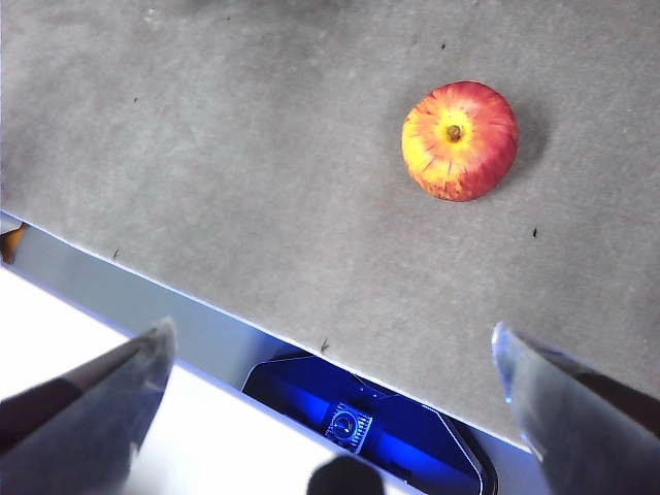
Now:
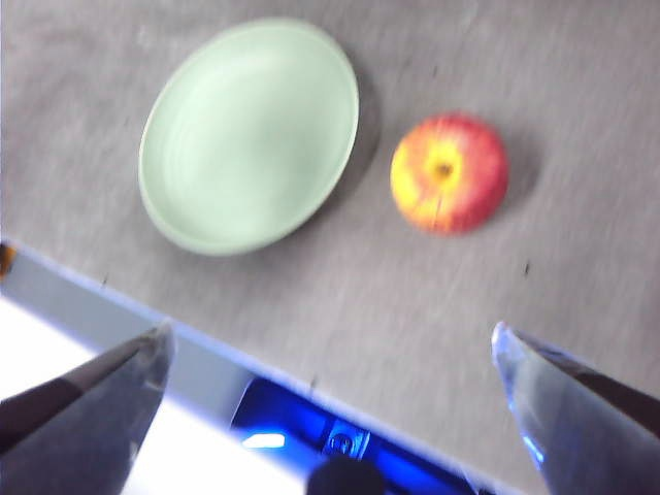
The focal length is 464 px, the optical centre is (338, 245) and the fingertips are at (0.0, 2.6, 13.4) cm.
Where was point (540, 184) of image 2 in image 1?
[549, 149]
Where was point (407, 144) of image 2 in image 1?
[418, 111]
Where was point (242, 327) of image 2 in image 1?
[253, 294]
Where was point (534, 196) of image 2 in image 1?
[542, 161]
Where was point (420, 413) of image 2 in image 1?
[429, 369]
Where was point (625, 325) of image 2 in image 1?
[630, 285]
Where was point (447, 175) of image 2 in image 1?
[457, 141]
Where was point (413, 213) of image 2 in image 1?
[423, 178]
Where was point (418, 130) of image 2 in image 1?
[428, 97]
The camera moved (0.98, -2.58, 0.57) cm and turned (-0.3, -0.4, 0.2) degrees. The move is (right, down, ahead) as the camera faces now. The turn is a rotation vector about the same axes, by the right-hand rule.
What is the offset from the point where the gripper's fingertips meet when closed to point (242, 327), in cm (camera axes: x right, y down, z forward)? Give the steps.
Same point in image 1: (253, 294)
Lens distortion: small
Without the rotation = (253, 294) rotated by (0.3, 0.4, -0.2) degrees = (257, 292)
Parallax in y = 292 − 327 = -35 px
Pixels from centre = 292 − 245 = 47 px
Depth = (focal length × move down − pixels from centre × move ahead) / parallax = (464 × (-2.58) − 47 × 0.57) / (-35) = (-1197.12 − 26.79) / (-35) = -1223.91 / (-35) = 35.0 cm
Right of the camera = (x − centre x) × depth / focal length = (242 − 338) × 35.0 / 464 = -7.2 cm
Down from the camera = (y − centre y) × depth / focal length = (327 − 245) × 35.0 / 464 = 6.2 cm
Offset = (right, down, depth) − fingertips = (-7.2, 6.2, 35.0) − (0.0, 2.6, 13.4) = (-7.2, 3.6, 21.6) cm
Between the fingers? no
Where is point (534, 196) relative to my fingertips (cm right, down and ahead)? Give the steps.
Same point in image 1: (542, 161)
Lens distortion: small
Without the rotation = (542, 161) rotated by (0.3, 0.4, -0.2) degrees = (546, 158)
Parallax in y = 158 − 196 = -38 px
Pixels from centre = 158 − 245 = -87 px
Depth = (focal length × move down − pixels from centre × move ahead) / parallax = (464 × (-2.58) − (-87) × 0.57) / (-38) = (-1197.12 − (-49.59)) / (-38) = -1147.53 / (-38) = 30.2 cm
Right of the camera = (x − centre x) × depth / focal length = (534 − 338) × 30.2 / 464 = 12.8 cm
Down from the camera = (y − centre y) × depth / focal length = (196 − 245) × 30.2 / 464 = -3.2 cm
Offset = (right, down, depth) − fingertips = (12.8, -3.2, 30.2) − (0.0, 2.6, 13.4) = (12.8, -5.8, 16.8) cm
Between the fingers? no
